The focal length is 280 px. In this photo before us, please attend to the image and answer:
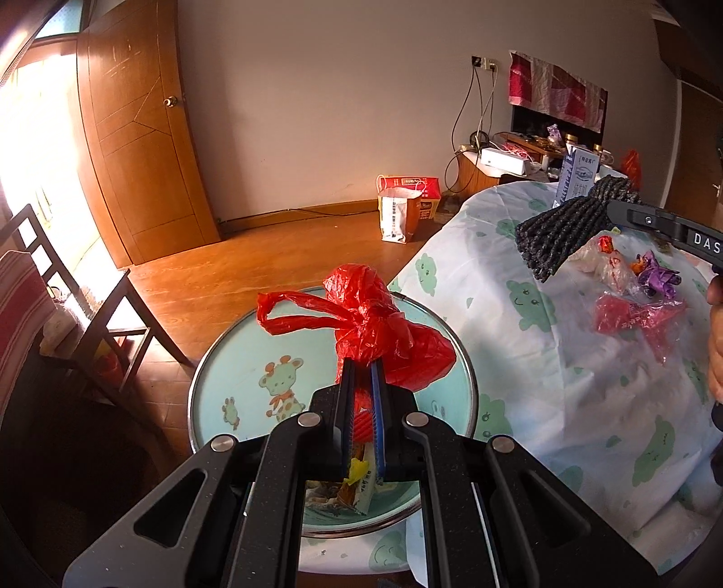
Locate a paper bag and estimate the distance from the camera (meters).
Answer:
[400, 212], 1.344 meters

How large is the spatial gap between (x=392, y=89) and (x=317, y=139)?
1.736ft

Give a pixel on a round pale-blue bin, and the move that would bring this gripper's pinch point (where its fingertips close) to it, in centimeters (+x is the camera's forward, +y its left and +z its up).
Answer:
(217, 375), offset (8.5, 12.8, -3.4)

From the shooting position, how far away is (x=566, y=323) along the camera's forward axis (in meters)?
0.199

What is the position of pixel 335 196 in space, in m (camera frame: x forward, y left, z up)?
(1.680, 0.168, 0.638)

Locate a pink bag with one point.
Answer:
(637, 311)

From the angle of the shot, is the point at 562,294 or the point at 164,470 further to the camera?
the point at 164,470

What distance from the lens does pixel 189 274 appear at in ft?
4.532

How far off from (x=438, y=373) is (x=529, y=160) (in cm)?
162.3

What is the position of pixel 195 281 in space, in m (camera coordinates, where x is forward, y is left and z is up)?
(1.328, 0.906, 0.087)

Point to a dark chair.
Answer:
(108,307)

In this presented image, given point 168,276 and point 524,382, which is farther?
point 168,276

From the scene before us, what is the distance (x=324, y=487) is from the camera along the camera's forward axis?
280 mm

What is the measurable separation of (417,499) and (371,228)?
5.085 feet

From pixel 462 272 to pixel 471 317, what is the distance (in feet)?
0.185

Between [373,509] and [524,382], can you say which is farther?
[373,509]

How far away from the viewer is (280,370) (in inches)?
11.84

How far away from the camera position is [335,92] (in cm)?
124.0

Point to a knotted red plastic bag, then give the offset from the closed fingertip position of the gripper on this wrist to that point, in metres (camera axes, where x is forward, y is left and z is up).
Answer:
(379, 329), offset (-0.002, -0.008, 0.020)

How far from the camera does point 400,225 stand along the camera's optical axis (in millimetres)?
1395

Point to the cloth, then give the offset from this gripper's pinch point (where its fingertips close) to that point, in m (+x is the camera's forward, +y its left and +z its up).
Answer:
(564, 230), offset (0.015, -0.135, 0.079)

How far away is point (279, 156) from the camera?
1.452 metres

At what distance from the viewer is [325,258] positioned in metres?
1.396
